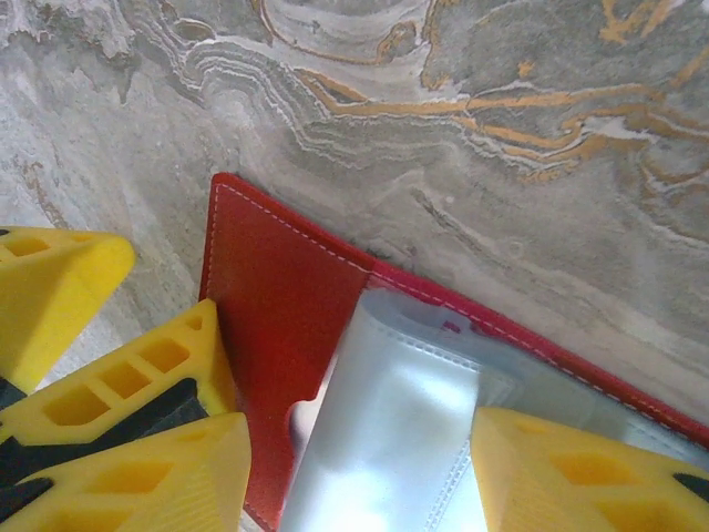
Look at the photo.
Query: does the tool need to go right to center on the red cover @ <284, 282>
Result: no
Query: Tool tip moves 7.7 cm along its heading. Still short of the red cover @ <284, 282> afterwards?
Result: no
